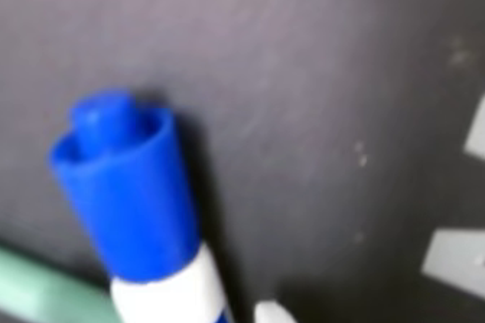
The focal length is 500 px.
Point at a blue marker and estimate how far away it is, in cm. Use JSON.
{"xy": [117, 167], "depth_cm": 6.6}
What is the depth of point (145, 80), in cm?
7.9
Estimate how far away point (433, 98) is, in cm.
7.0
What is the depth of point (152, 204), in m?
0.070
